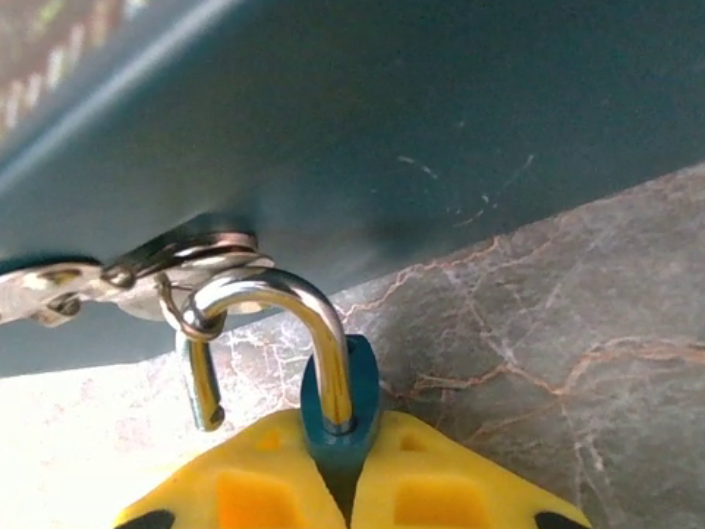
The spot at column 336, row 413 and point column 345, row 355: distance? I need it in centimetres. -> 0.9
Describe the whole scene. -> Yellow gripper fingers hold the body of an open padlock, whose shiny metal shackle passes through a small metal loop on a latch. The latch is attached to a dark blue-green box or case. Below it is a grey marbled surface with brownish and pale veins, brightly lit at the left.
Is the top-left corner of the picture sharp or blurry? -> Blurry
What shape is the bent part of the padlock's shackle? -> A U-shaped curve
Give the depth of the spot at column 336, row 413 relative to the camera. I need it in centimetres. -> 7.9
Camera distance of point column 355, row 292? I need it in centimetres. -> 10.9
